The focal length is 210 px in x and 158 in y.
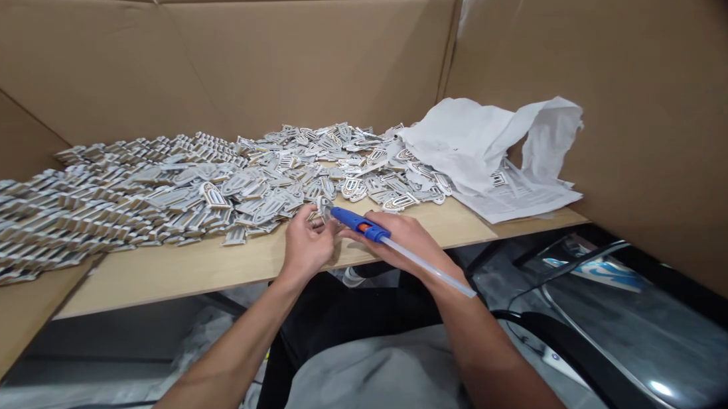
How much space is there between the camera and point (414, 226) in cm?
27.1

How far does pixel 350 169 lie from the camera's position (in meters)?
0.510

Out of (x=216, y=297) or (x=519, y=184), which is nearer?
(x=519, y=184)

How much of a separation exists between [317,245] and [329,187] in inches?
8.57

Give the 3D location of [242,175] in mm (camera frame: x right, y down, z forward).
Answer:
(-247, -77, 403)

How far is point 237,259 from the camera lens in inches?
12.71

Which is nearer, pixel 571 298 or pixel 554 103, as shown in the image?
pixel 554 103

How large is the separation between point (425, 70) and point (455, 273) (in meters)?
0.800

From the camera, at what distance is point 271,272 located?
31.1 centimetres

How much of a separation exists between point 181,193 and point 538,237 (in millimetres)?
1491

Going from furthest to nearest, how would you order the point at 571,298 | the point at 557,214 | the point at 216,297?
the point at 571,298, the point at 216,297, the point at 557,214

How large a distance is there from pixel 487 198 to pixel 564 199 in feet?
0.379

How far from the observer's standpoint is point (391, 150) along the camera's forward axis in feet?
1.708

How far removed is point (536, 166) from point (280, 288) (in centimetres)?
53.5

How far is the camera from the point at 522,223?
39.6 centimetres

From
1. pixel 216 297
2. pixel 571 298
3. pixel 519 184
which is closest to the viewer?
pixel 519 184

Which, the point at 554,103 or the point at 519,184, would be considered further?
the point at 519,184

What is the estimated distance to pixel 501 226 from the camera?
0.392 meters

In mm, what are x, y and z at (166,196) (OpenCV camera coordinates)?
(-328, -18, 321)

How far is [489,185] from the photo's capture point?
0.443 meters

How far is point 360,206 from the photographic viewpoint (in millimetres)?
440

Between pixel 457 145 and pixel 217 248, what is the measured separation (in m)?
0.489

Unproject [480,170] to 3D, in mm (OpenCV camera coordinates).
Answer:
(216, -86, 412)
